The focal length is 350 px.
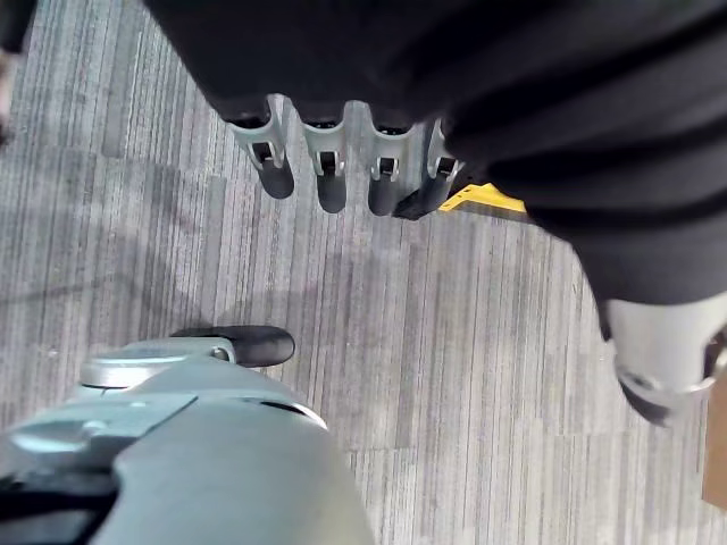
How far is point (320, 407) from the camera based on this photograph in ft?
2.044

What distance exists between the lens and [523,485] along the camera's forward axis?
763 mm

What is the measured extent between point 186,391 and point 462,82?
0.516 ft

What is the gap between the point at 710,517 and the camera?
98.8 centimetres

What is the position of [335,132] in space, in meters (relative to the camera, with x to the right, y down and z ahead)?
(-0.013, -0.060, 0.131)

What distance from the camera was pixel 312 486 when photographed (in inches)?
4.71

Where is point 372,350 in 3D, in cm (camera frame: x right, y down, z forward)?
(0.4, 10.5, 65.5)

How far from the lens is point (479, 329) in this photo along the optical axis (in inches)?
28.70

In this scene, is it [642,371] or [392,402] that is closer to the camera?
[642,371]

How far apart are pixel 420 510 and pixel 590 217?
75.3cm

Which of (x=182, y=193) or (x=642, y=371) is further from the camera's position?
(x=182, y=193)

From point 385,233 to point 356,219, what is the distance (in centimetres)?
6.2

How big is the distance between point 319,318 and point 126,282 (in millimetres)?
297

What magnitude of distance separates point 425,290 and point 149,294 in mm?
468

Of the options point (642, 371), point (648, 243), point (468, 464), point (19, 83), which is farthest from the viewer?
point (468, 464)

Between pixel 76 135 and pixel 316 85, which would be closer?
pixel 316 85

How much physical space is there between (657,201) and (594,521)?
1.059 metres

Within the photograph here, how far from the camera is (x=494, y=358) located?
2.433 feet

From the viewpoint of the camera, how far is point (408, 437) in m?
0.679

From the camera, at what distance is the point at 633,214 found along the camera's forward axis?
67mm

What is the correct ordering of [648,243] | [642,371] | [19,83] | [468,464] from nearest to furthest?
[648,243] < [642,371] < [19,83] < [468,464]

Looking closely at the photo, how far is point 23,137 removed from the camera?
1.634ft

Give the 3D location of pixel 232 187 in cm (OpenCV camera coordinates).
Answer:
(-22.4, -17.3, 58.1)
